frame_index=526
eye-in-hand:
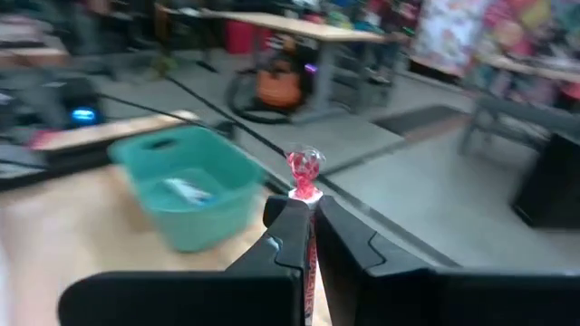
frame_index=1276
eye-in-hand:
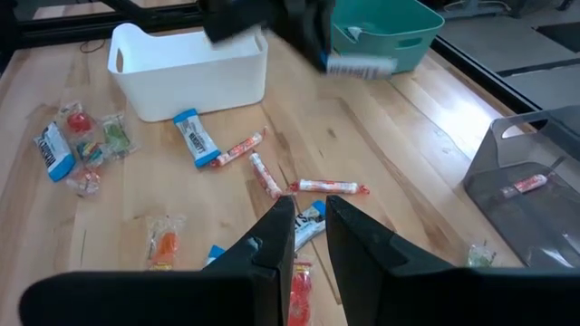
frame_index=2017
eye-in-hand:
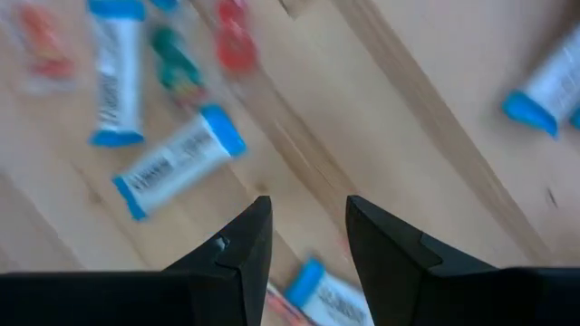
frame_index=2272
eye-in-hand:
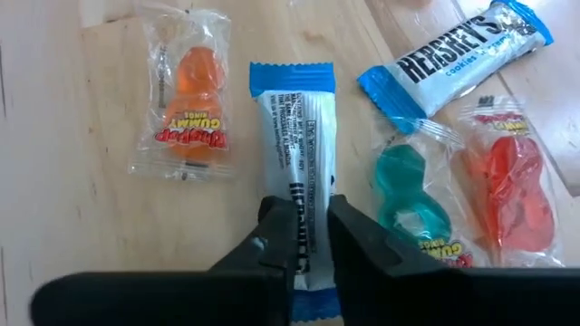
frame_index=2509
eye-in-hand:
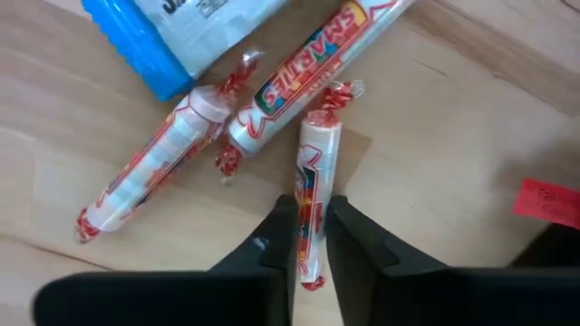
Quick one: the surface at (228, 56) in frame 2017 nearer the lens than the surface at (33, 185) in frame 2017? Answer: Yep.
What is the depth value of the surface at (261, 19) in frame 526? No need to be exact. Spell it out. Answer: Ten feet.
